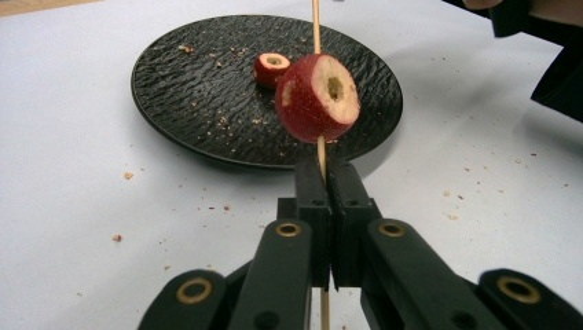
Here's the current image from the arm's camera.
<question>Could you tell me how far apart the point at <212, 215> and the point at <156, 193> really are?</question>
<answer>Straight line: 3.7 cm.</answer>
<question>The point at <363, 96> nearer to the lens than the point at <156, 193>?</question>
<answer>no</answer>
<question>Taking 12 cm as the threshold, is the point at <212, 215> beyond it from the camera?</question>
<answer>yes</answer>
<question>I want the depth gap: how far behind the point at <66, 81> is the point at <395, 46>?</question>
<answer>Something like 11.3 cm.</answer>
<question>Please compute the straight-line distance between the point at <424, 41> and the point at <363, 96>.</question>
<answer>Looks like 18.7 cm.</answer>
